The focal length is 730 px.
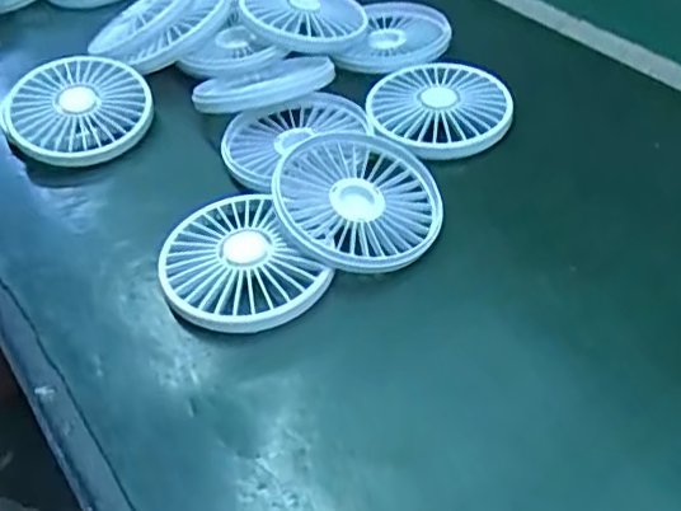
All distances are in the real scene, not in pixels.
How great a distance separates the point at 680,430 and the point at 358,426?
130mm

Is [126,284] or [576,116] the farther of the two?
[576,116]

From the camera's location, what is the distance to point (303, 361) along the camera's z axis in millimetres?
333

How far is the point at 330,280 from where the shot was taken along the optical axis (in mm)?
362

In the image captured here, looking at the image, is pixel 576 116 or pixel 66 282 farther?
pixel 576 116

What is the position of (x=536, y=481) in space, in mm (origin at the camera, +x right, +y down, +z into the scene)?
(79, 91, 292)

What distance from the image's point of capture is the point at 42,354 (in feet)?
1.130

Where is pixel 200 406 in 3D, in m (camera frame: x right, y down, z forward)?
(-0.062, 0.066, 0.320)

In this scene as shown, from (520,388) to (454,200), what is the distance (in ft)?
0.427

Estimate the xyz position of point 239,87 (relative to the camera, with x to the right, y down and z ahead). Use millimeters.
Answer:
(-67, -112, 484)

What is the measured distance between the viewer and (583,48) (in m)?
0.504

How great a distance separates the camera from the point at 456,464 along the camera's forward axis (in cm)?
29.9

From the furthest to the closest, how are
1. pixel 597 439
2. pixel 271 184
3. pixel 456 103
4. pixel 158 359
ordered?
pixel 456 103 → pixel 271 184 → pixel 158 359 → pixel 597 439

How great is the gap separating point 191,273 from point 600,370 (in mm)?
200

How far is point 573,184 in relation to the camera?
0.415 metres

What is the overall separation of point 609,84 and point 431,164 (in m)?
0.144

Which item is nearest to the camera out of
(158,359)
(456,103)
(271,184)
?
(158,359)

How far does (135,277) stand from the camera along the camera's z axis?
37.5cm

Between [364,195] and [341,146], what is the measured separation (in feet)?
0.124

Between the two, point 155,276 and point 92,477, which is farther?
point 155,276

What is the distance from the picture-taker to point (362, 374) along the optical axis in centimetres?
32.5

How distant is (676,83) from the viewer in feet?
1.543

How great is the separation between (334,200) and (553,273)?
0.118m
